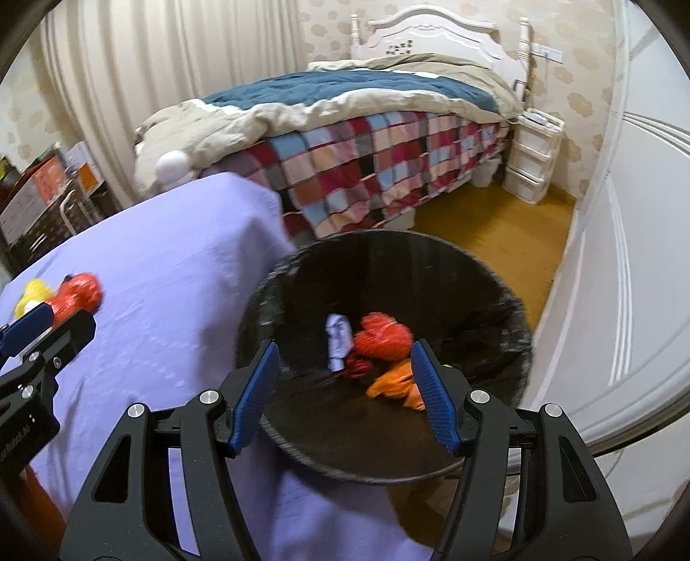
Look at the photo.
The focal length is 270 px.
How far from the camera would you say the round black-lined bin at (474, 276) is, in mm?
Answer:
270 mm.
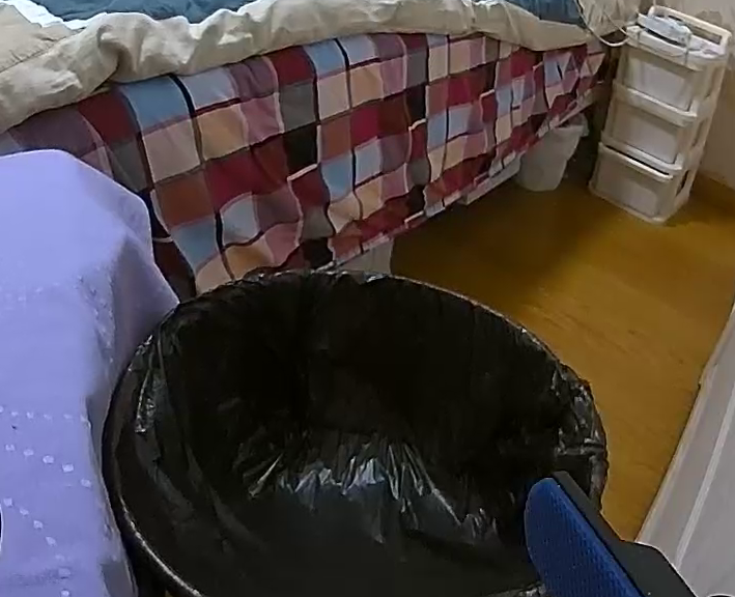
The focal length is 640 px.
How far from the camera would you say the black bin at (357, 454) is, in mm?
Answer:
461 mm.
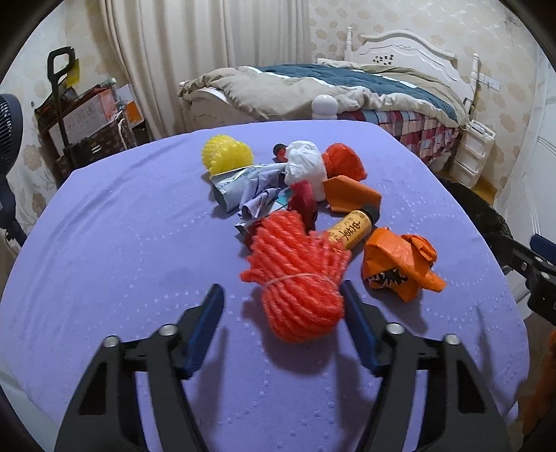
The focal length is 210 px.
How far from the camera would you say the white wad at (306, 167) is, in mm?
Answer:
180 mm.
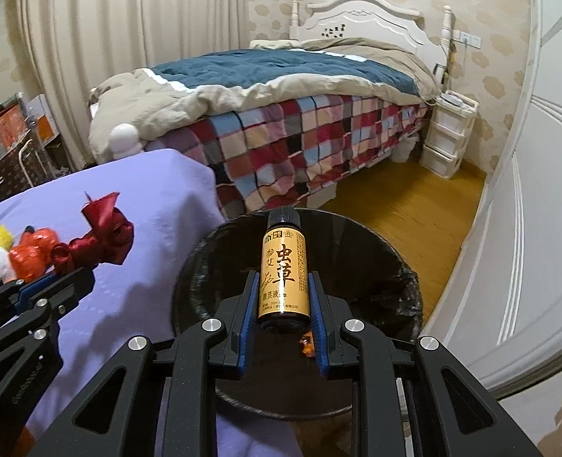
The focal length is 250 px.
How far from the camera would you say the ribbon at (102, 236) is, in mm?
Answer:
127 mm.
